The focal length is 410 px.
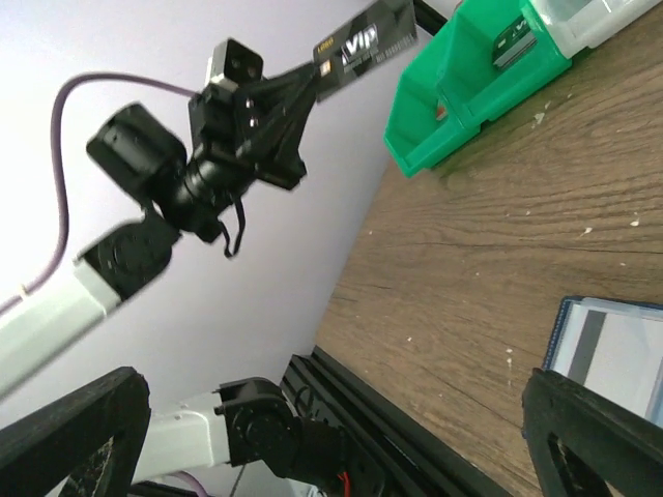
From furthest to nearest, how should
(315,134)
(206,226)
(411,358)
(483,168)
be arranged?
(315,134), (483,168), (411,358), (206,226)

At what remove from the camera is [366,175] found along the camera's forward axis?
0.799 m

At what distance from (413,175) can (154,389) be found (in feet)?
1.815

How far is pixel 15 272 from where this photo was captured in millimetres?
608

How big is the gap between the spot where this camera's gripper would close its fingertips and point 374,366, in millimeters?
410

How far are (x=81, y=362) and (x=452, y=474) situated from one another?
0.590m

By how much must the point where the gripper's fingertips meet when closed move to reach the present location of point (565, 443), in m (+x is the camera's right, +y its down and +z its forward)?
(0.044, 0.004, -0.017)

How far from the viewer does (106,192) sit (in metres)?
0.642

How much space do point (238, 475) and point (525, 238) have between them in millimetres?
630

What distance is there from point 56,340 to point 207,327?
364 mm

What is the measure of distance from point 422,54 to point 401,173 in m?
0.181

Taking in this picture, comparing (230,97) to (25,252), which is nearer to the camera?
(230,97)

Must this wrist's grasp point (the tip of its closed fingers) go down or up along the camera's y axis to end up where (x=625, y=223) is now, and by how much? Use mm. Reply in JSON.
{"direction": "up", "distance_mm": 52}

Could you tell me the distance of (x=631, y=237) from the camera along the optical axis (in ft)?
0.888

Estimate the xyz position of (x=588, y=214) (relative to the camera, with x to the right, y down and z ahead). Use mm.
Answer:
(200, -26, 309)

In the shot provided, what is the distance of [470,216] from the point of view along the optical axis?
445mm

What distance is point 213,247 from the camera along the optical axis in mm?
704

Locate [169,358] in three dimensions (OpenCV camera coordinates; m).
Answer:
(-0.272, 0.188, 0.684)

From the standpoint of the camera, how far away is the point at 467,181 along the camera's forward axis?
1.572ft

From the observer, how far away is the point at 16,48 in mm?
602

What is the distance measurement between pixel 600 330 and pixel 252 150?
27.2 cm

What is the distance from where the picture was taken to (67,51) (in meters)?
0.625

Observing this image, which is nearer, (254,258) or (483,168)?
(483,168)

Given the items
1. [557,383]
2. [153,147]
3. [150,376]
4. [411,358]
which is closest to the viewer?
[557,383]

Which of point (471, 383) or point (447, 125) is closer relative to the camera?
point (471, 383)

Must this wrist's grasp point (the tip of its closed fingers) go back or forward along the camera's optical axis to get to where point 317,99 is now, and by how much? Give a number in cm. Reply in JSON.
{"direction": "forward", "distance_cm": 21.4}

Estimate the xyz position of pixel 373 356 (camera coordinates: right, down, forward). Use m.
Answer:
(0.054, 0.133, 0.498)
